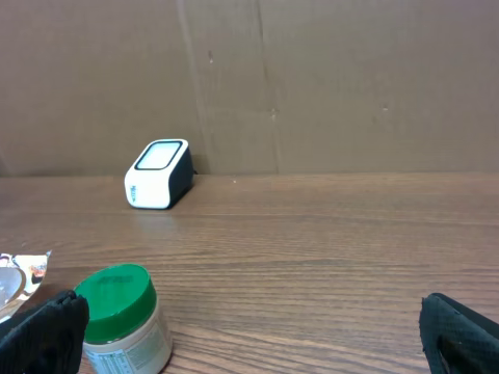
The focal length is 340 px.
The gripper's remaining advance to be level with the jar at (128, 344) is 11.3 cm.
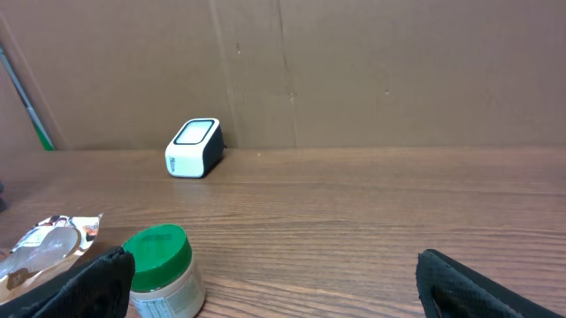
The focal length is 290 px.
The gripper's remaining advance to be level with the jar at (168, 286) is 11.4 cm.
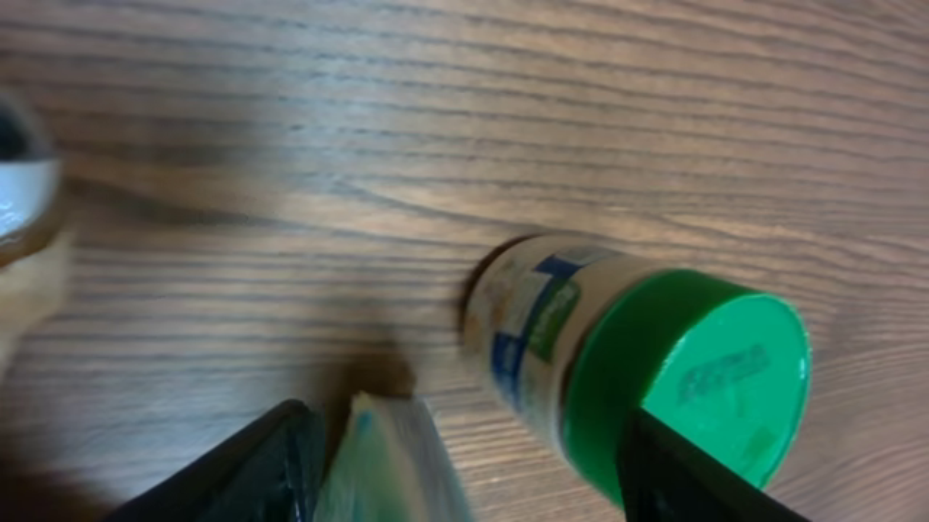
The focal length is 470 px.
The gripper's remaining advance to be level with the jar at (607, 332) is 2.3 cm.
